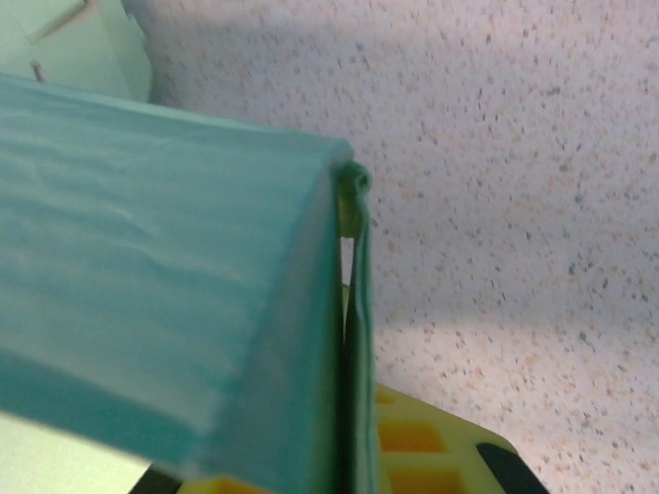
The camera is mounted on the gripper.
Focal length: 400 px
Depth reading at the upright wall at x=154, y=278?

About 14.6 centimeters.

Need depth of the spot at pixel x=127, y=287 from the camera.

About 14.3 centimeters.

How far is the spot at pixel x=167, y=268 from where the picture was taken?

About 14.9 centimeters.

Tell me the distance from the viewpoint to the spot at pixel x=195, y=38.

About 24.4 centimeters.

